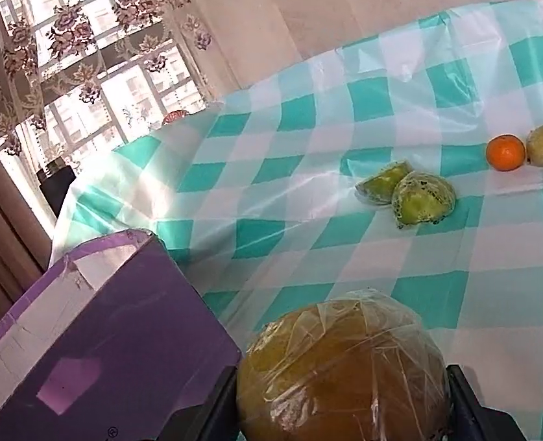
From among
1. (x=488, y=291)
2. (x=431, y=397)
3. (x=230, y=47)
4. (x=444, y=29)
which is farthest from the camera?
(x=230, y=47)

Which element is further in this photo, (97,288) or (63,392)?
(97,288)

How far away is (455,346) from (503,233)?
0.116m

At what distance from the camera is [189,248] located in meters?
0.477

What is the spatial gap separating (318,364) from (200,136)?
0.552 metres

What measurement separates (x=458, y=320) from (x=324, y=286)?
5.15 inches

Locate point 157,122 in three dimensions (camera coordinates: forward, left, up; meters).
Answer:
(1.439, 0.436, 0.371)

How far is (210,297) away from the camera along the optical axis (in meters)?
0.420

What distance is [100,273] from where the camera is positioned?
0.414m

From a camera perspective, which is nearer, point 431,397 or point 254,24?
point 431,397

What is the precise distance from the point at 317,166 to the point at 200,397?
0.297 meters

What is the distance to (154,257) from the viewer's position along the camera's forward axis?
0.824 feet

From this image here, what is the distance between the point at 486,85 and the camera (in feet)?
1.318

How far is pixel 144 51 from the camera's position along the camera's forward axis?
46.43 inches

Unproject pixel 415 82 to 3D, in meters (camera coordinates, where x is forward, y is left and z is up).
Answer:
(0.458, -0.172, 0.179)

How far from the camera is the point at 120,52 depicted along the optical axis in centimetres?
115.6

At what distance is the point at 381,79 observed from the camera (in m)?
0.483

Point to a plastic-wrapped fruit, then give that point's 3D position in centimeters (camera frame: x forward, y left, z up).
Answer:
(343, 406), at (8.2, -1.5, -4.2)
